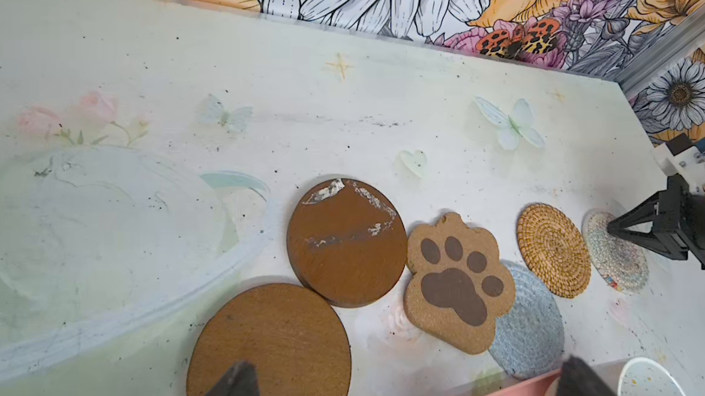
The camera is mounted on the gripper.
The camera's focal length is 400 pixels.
> Tell me how far into the scene the tan paw-shaped coaster seen at x=462, y=290 sits, measured from the camera. I need it in cm. A rough figure will do. Reply in plain English.
From the lens, the tan paw-shaped coaster seen at x=462, y=290 is about 39 cm away.
> What distance separates the small brown disc seen at x=278, y=329 from the camera (cm)? A rough figure will do. Reply in plain English.
The photo places the small brown disc seen at x=278, y=329 at a depth of 30 cm.
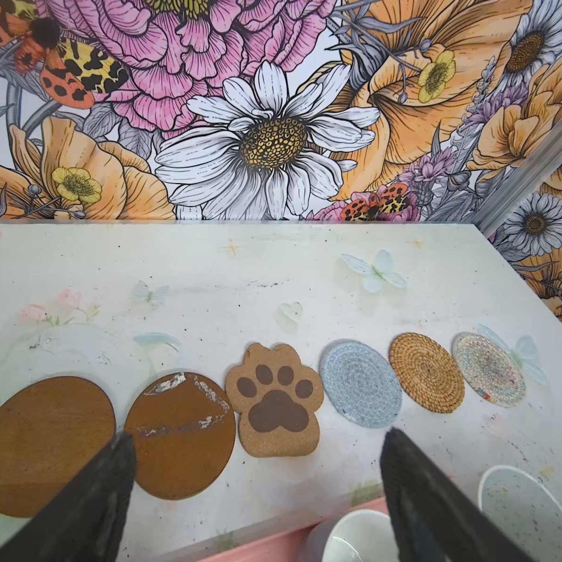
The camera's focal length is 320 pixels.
> Tell me how far into the scene the pale woven coaster seen at x=429, y=375 sits, measured from the camera. I need it in cm. A rough figure will do. Reply in plain English.
From the lens, the pale woven coaster seen at x=429, y=375 is about 43 cm away.
> What distance separates the paw coaster seen at x=273, y=389 from the camera (cm)? A rough figure will do. Reply in plain English.
The photo places the paw coaster seen at x=273, y=389 at a depth of 37 cm.
